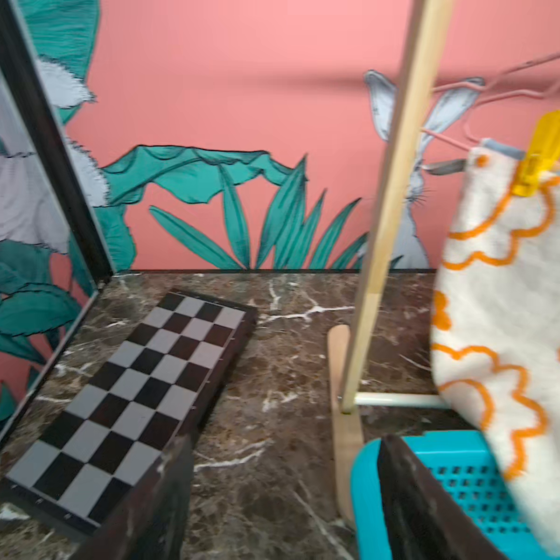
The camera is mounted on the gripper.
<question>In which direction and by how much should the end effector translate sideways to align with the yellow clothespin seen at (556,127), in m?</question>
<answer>0.202 meters right</answer>
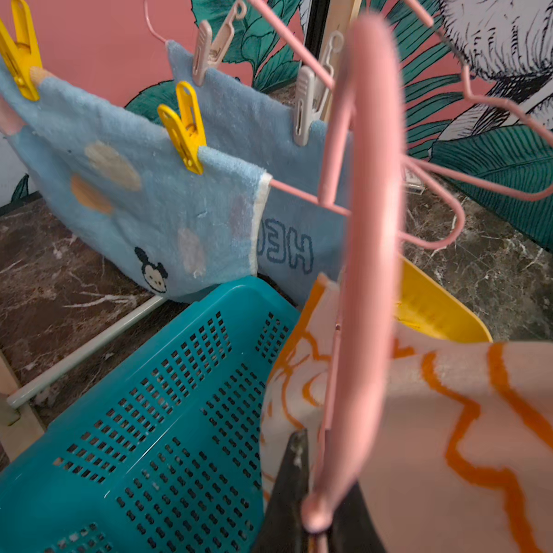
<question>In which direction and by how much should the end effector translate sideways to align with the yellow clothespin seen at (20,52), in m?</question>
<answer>0.190 meters left</answer>
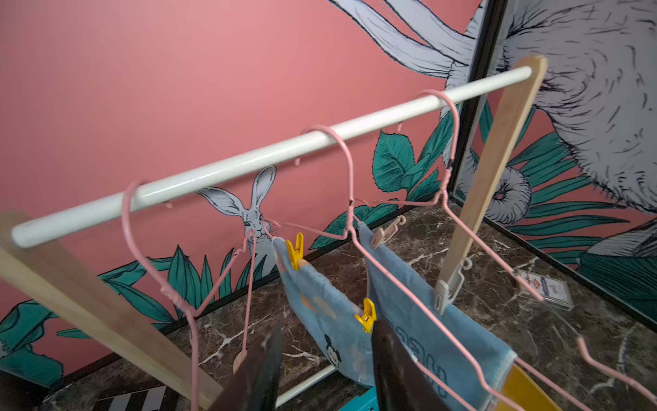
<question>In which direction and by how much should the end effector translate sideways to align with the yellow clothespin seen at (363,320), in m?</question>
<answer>0.047 meters right</answer>
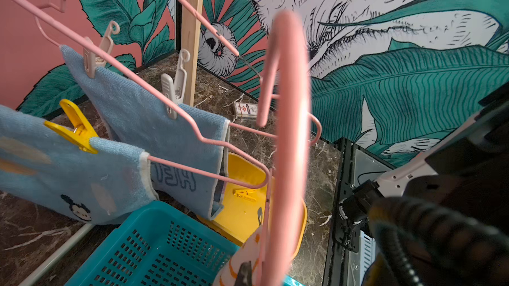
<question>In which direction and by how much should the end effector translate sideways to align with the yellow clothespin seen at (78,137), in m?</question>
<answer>0.154 meters left</answer>
